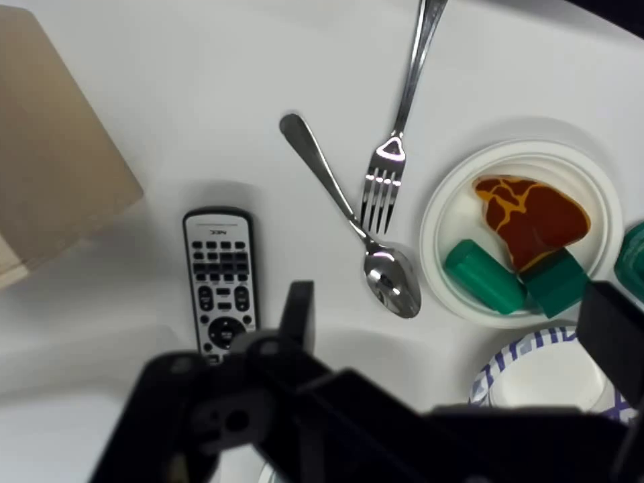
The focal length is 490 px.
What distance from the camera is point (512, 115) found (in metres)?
0.342

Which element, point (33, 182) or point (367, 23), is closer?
point (33, 182)

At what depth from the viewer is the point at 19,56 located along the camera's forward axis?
305 mm

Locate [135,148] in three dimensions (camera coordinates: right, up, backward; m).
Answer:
(-0.135, 0.068, -0.368)

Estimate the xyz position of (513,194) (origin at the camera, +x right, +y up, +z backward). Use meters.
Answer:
(0.142, 0.035, -0.355)

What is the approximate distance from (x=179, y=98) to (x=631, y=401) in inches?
12.75

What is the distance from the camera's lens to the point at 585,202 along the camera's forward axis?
360mm

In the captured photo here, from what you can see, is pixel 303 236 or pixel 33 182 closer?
pixel 33 182

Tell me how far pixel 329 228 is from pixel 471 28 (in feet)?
0.565

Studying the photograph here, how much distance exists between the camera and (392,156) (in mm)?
356

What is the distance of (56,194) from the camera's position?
0.288 m

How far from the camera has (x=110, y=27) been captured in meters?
0.339

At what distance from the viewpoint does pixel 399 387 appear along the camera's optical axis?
42.8 cm

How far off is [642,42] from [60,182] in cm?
38.1

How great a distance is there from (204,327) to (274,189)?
12.7 cm

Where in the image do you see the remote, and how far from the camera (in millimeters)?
(222, 286), 387 millimeters

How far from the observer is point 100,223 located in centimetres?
31.5

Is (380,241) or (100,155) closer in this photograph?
(100,155)
